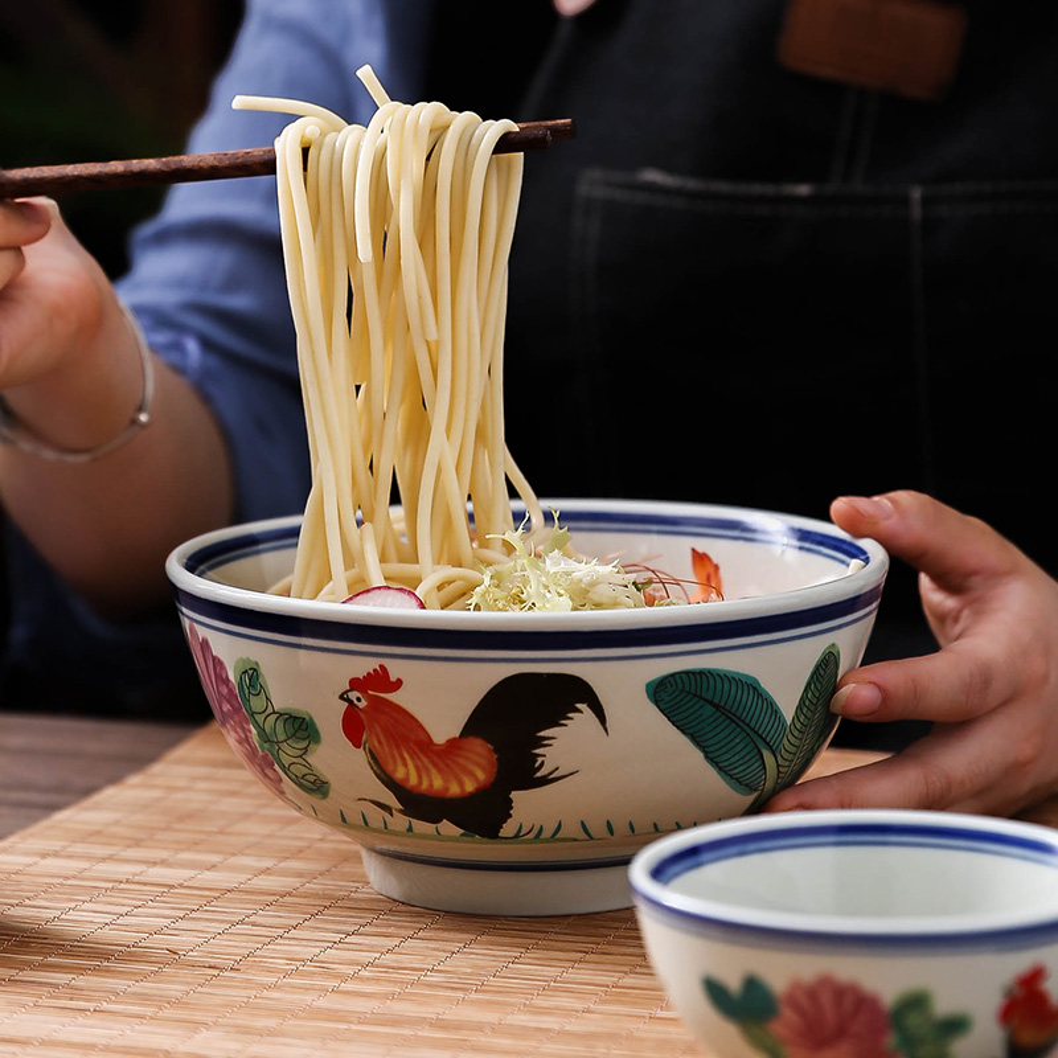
For this image, determine the depth of the radish slice. In inches, please.
Answer:
24.2 inches or so.
